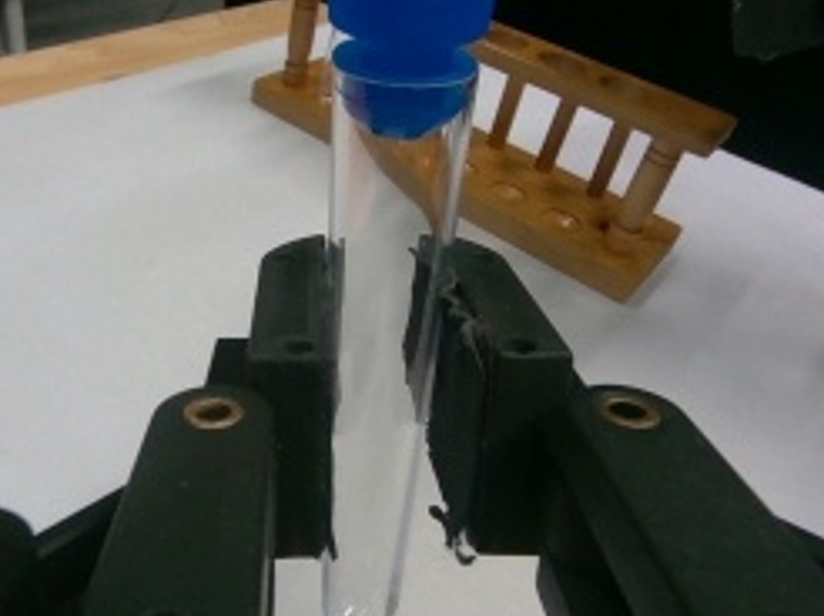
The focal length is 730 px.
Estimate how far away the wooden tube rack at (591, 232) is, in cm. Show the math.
True span ≈ 9.0 cm
Edge pixels: (523, 248), (612, 68)
Span in the image = √((612 − 523)² + (248 − 68)²) = 201 px
Depth = focal length × true span / span in the image = 730 × 9.0 / 201 = 32.7 cm
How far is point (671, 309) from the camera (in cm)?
33.6
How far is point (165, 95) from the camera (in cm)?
43.3
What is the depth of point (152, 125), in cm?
40.2
